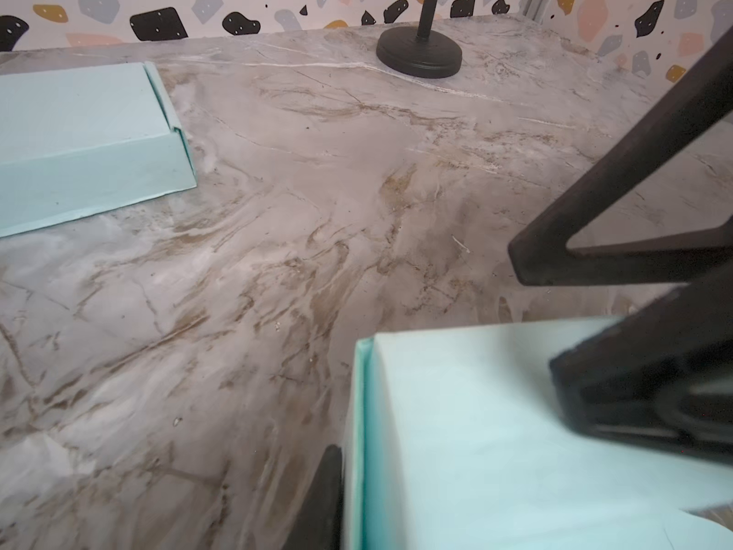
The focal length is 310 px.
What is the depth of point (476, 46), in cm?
46.8
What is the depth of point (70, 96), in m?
0.213
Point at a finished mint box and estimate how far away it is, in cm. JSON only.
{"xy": [46, 142], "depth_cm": 18.6}
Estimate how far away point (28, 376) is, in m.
0.152
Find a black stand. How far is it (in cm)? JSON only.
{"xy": [420, 51], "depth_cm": 38.9}
